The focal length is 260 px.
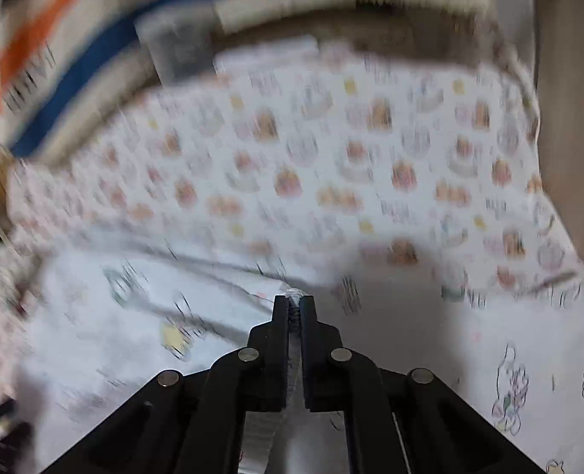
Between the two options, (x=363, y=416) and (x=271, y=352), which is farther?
(x=271, y=352)

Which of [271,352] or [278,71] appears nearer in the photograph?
[271,352]

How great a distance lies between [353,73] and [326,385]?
0.941 feet

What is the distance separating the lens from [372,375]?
6.9 cm

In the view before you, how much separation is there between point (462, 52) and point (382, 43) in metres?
0.11

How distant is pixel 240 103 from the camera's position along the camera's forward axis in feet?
0.88

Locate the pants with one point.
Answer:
(506,352)

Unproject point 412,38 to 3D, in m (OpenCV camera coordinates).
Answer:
(0.143, -0.236, 0.219)

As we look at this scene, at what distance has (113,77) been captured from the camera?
0.26 m

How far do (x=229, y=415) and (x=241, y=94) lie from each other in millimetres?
302

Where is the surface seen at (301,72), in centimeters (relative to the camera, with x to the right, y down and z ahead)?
(1.0, -18.2, 24.9)

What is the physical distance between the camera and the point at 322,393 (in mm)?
68

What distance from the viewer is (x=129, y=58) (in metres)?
0.26

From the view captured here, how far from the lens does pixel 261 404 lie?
66 mm

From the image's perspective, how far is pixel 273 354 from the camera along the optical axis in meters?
0.08

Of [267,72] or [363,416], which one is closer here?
[363,416]

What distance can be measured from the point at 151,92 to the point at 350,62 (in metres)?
0.26

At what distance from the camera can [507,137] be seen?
20.7cm
